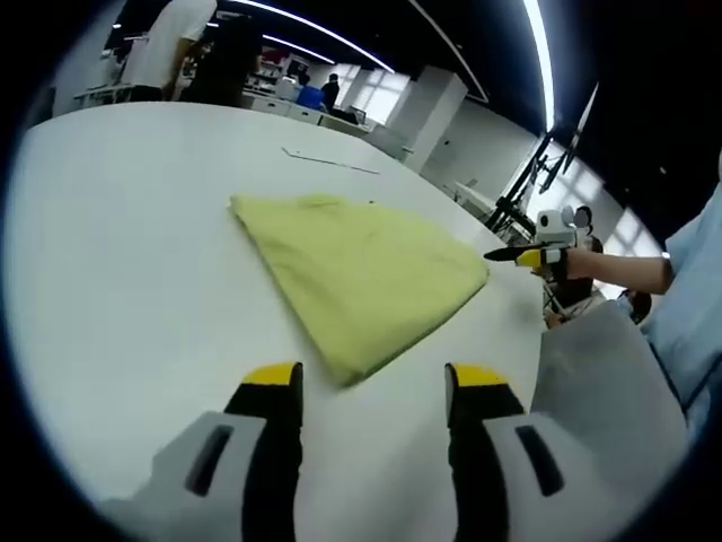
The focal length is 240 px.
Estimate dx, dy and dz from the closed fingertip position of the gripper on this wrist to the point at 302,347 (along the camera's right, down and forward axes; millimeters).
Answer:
(-41, 1, 16)

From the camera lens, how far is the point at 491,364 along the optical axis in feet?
0.692

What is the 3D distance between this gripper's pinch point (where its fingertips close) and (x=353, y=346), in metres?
0.035

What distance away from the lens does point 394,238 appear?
0.319 meters

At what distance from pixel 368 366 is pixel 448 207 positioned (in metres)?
0.717

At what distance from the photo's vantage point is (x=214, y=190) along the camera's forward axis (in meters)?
0.220

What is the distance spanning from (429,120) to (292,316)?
182.65 inches

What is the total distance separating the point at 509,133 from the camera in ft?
12.472

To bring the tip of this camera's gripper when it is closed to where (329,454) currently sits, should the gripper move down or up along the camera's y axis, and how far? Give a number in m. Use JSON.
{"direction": "down", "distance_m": 0.048}

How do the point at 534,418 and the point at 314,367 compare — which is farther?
the point at 314,367

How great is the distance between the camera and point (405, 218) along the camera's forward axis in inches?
15.95

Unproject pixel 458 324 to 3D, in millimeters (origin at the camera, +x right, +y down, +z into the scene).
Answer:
(95, 64, 242)

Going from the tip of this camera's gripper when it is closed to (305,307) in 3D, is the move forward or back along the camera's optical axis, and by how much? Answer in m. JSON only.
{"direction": "forward", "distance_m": 0.038}

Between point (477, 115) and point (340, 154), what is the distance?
5.149 meters

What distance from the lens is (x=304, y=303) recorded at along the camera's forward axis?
165 millimetres

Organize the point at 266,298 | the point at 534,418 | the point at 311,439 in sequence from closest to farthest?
the point at 534,418 < the point at 311,439 < the point at 266,298

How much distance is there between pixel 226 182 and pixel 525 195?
3.598ft

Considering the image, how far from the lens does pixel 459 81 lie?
3378 mm

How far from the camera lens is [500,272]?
47.6 cm

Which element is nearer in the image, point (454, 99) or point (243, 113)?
point (243, 113)

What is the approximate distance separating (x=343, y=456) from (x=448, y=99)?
504.9cm

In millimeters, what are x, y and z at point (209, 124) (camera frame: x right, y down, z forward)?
(-397, -344, 403)

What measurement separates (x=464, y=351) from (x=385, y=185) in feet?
1.495

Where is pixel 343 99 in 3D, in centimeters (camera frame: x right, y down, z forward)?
(-78.6, -466.6, 551.1)

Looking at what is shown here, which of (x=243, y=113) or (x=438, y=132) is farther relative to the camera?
(x=438, y=132)

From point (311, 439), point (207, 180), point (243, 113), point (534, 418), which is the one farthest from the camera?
point (243, 113)

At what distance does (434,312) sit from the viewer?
0.771 ft
